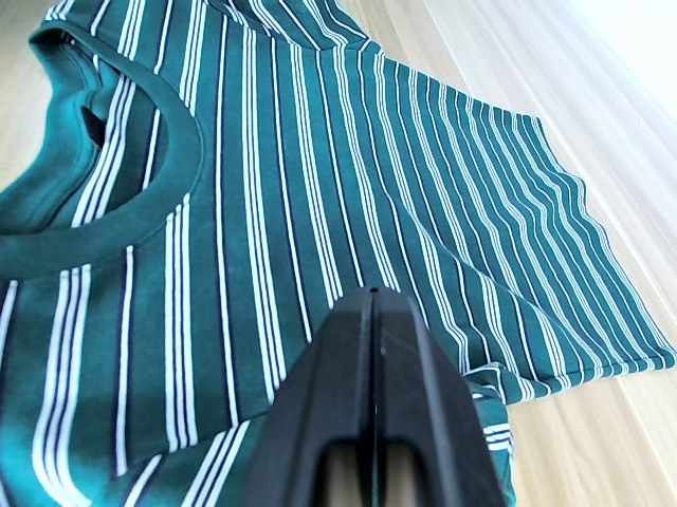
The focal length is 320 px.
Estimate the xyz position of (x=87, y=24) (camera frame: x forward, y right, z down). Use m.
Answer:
(0.197, -0.162, -0.155)

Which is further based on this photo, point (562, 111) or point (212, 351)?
point (562, 111)

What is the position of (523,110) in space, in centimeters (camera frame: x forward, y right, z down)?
(40.0, 22.0, -20.2)

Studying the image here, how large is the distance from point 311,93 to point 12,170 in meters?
0.194

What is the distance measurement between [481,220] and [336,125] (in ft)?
0.461

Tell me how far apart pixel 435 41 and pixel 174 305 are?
440mm

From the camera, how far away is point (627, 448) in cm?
21.0

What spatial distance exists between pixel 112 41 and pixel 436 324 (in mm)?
271

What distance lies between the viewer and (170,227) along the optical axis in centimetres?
16.0

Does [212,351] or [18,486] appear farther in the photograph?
[212,351]

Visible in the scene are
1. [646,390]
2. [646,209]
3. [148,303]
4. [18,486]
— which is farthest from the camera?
[646,209]

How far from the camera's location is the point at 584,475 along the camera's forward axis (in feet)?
0.615

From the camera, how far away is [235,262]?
0.165m

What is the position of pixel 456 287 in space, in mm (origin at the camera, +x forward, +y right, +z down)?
(214, 73, 11)

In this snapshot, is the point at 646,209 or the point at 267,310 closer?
the point at 267,310

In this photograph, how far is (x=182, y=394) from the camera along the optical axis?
129 mm

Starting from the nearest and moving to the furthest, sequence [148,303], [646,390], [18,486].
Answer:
[18,486]
[148,303]
[646,390]

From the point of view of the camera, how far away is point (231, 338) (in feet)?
0.482

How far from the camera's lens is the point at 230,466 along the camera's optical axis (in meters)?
0.112

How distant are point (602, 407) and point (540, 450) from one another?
0.072 metres

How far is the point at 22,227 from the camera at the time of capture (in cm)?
13.4

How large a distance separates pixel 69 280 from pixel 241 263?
0.227ft

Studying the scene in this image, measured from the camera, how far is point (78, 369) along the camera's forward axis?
0.119 meters
